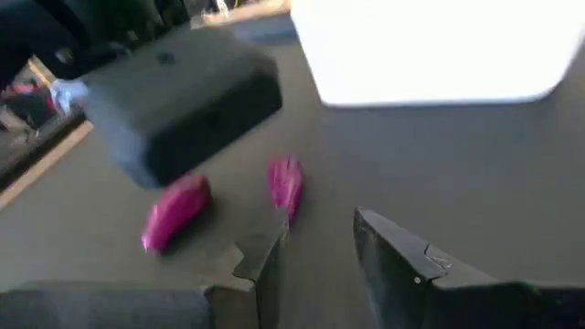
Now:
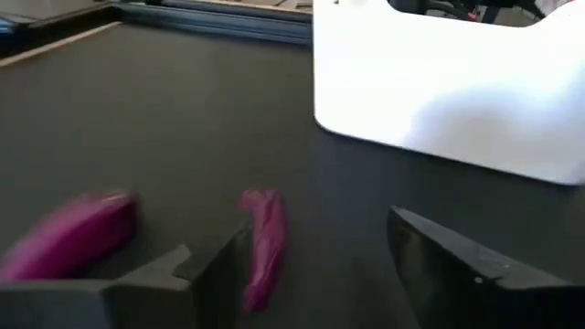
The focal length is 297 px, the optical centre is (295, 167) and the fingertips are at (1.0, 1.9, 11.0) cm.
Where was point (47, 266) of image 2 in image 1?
[164, 228]
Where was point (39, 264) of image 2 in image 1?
[159, 228]
